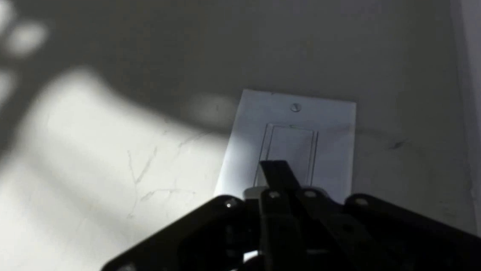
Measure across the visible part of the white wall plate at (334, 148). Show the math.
Physical span ≈ 8.1 cm
Edges: (228, 142), (353, 151)
Span in pixels = sqrt((353 - 228)^2 + (151 - 142)^2) = 125 px
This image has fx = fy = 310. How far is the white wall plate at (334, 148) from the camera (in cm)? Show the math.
Depth = focal length * physical span / span in pixels = 310 * 8.1 / 125 = 20.1 cm
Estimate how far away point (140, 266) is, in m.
0.088
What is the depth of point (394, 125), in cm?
20.7
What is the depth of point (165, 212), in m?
0.197
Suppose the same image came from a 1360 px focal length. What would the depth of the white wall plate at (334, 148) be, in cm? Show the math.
Depth = focal length * physical span / span in pixels = 1360 * 8.1 / 125 = 88.1 cm
